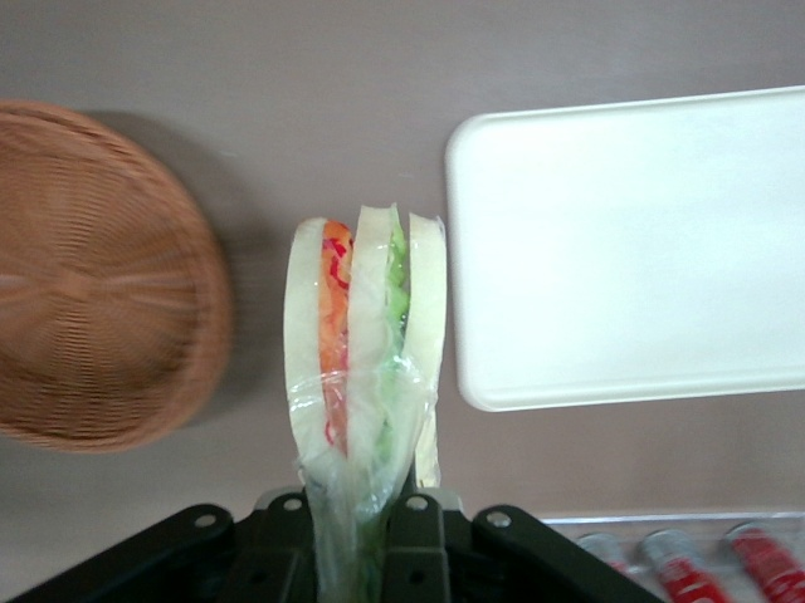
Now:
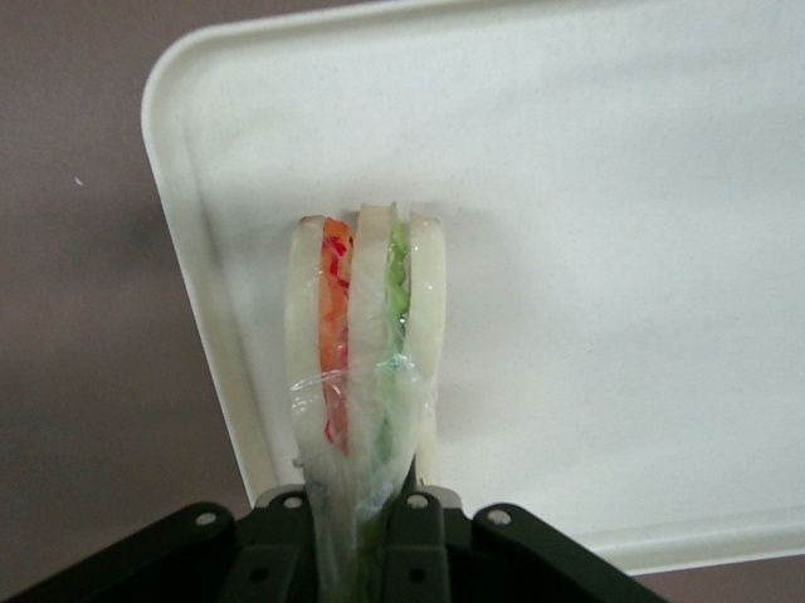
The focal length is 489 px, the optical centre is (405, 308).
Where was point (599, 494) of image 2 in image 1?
[637, 353]
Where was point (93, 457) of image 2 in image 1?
hidden
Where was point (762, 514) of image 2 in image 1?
[724, 371]
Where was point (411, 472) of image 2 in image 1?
on the gripper
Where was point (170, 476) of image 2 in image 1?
hidden
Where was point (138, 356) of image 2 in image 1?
hidden
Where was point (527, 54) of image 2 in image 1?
[622, 127]
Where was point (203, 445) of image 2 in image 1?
hidden
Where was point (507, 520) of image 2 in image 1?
on the gripper
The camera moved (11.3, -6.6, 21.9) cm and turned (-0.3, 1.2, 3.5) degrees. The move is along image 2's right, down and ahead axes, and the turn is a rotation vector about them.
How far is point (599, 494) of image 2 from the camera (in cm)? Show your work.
In image 1: (637, 353)
Lens distortion: small
With the camera's turn undone = (637, 353) rotated by (0.3, -1.2, -3.5) degrees = (627, 336)
Shift in y = 336 - 494 = -158 px
Pixels from centre = 336 - 308 = 28 px
Depth = (focal length × move down - pixels from centre × move ahead) / shift = (489 × (-6.6) - 28 × 21.9) / (-158) = (-3227.4 - 613.2) / (-158) = -3840.6 / (-158) = 24.3 cm
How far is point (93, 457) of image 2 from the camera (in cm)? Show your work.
In image 1: hidden, so can't triangulate
Depth ≈ 23.0 cm
